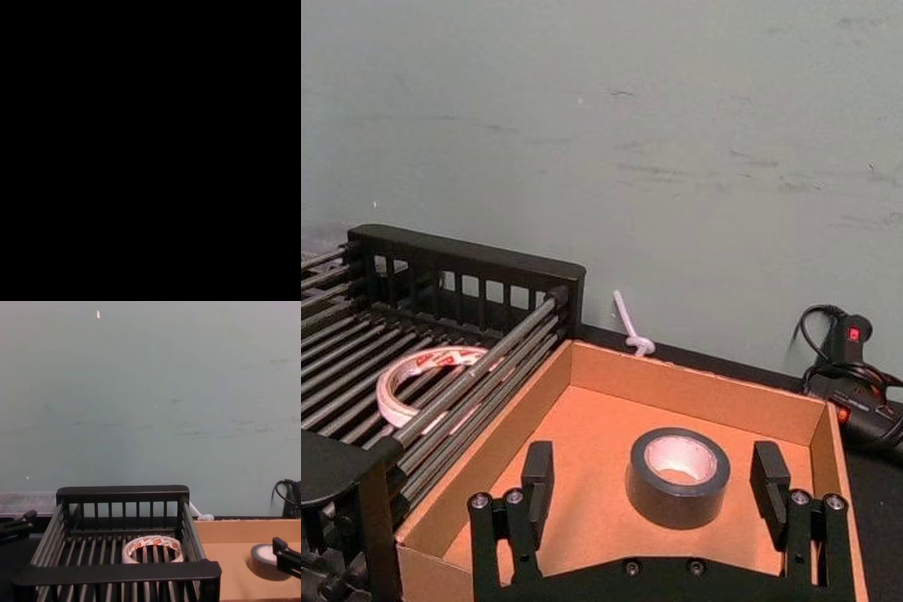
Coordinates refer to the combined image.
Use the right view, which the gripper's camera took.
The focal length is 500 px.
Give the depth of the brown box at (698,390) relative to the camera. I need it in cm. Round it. 36
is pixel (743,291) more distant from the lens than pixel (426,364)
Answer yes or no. yes
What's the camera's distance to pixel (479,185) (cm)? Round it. 50
